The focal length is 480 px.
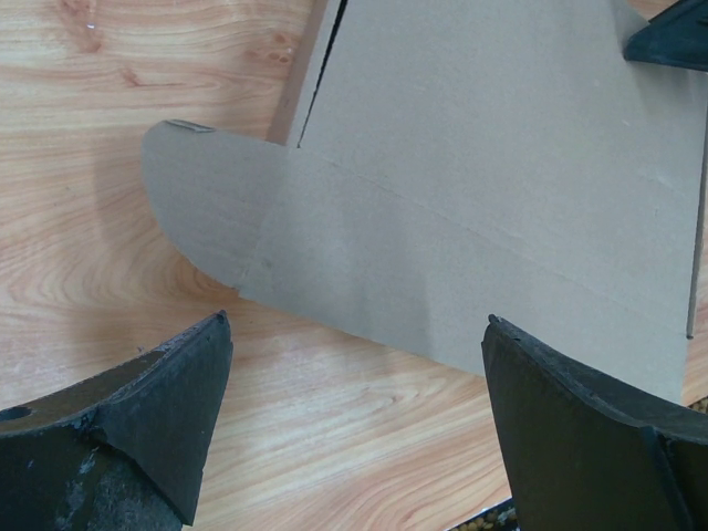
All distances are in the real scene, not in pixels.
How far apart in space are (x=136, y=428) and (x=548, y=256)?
20.2cm

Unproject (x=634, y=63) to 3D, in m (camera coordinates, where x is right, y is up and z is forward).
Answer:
(0.166, 0.120, 0.279)

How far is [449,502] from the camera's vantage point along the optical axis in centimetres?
26.6

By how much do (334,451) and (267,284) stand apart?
11.1cm

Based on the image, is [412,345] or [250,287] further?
[412,345]

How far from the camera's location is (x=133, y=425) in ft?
0.276

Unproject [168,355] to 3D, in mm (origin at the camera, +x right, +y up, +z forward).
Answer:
(-41, -20, 107)

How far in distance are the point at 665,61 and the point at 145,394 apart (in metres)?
0.314

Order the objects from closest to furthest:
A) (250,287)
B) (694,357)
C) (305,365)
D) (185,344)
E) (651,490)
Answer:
1. (651,490)
2. (185,344)
3. (250,287)
4. (305,365)
5. (694,357)

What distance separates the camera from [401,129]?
0.665ft

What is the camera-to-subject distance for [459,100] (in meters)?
0.218

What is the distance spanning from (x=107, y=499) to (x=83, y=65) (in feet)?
0.652

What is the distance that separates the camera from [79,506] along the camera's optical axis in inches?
2.69

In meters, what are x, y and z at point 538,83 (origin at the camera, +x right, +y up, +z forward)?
(0.094, 0.093, 0.241)

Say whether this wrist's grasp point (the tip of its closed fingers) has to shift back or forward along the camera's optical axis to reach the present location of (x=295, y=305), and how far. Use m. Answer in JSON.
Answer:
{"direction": "forward", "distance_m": 0.028}

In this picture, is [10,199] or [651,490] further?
[10,199]

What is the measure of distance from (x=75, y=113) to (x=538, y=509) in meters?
0.224

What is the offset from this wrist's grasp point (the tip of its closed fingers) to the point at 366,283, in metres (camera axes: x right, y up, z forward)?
(0.004, 0.012, 0.040)

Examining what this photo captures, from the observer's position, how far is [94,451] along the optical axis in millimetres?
72

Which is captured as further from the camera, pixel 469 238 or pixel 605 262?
pixel 605 262

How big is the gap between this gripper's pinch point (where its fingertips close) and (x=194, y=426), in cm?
5.6

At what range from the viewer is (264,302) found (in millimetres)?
174

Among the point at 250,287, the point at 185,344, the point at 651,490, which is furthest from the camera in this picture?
the point at 250,287

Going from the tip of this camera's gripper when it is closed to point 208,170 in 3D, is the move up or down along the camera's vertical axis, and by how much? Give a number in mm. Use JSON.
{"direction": "up", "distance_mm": 53}

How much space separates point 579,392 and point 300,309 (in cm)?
10.9

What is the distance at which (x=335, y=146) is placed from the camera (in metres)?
0.190

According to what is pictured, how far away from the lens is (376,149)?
197 mm
